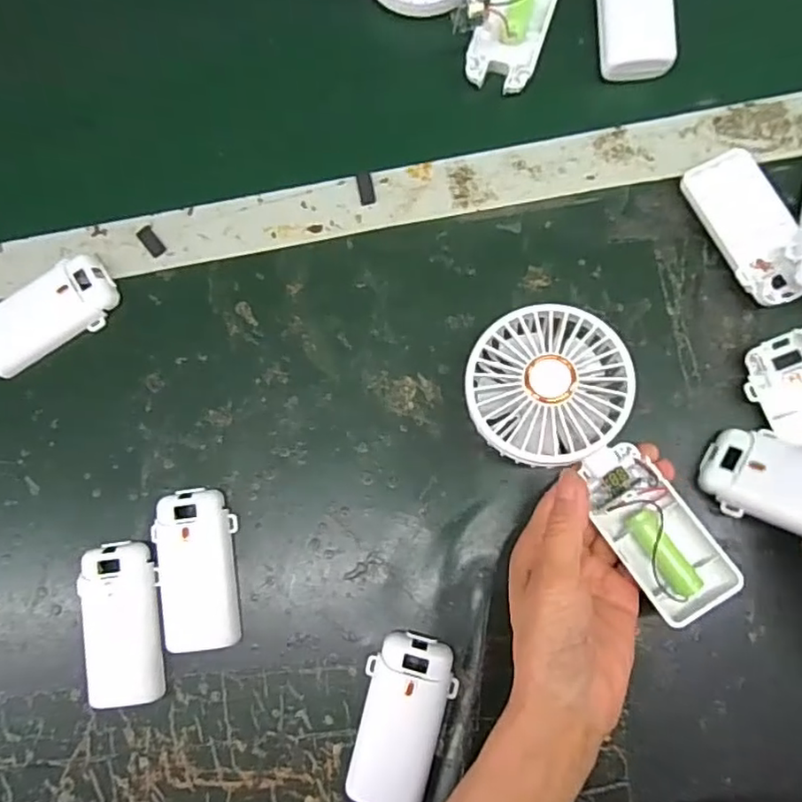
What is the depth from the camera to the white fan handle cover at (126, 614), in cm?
36.5
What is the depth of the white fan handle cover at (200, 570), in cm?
36.4
